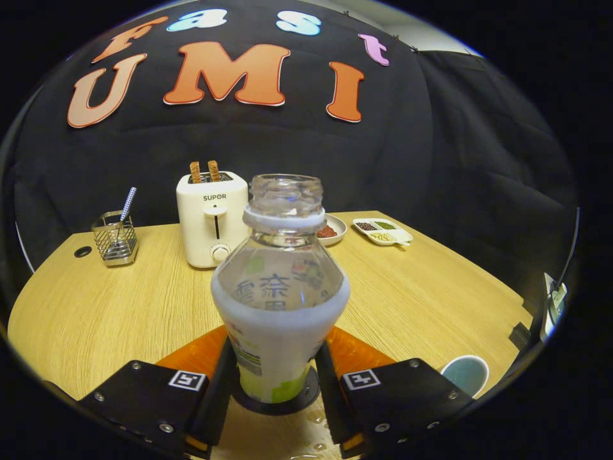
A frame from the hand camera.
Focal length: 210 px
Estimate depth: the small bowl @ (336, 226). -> 57 centimeters
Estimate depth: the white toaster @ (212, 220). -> 30 centimeters
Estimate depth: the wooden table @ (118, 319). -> 18 centimeters
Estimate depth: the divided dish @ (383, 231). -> 60 centimeters
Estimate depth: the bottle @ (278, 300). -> 7 centimeters
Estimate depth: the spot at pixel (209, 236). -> 31 centimeters
